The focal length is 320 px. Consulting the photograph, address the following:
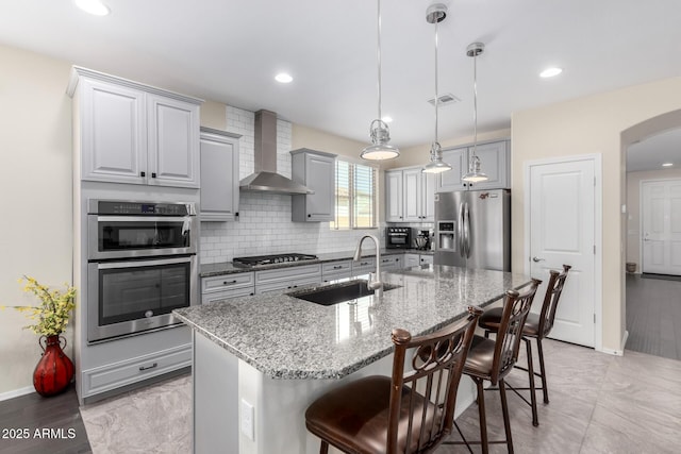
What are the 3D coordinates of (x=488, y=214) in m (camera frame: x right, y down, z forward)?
(1.88, -0.16, 4.07)

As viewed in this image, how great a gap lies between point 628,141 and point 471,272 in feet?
8.69

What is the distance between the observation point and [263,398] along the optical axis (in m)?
1.19

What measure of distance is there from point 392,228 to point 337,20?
3.99 meters

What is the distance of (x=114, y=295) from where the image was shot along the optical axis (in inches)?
100

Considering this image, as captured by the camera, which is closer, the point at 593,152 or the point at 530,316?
the point at 530,316

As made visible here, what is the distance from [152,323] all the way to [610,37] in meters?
4.29

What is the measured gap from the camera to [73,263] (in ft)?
9.07

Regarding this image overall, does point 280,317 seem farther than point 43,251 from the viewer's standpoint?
No

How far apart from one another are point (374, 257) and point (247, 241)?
6.04 ft

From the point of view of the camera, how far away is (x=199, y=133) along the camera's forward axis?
10.0 feet

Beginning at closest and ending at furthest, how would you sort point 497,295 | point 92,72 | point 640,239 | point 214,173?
point 497,295 < point 92,72 < point 214,173 < point 640,239

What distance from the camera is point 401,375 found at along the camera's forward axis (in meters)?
0.96

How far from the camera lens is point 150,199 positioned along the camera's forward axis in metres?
2.74

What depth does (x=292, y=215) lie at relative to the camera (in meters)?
4.48

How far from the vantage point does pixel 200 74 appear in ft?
9.98

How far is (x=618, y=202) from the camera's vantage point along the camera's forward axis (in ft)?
11.0

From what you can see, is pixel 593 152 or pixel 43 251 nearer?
pixel 43 251

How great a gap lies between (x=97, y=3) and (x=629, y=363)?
17.5ft

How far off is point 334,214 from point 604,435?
3515mm

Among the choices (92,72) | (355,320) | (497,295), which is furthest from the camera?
(92,72)

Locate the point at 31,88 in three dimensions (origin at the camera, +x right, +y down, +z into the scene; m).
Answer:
(-2.52, -1.13, 2.62)

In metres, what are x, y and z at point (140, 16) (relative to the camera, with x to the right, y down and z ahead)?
(-1.35, -1.43, 2.17)
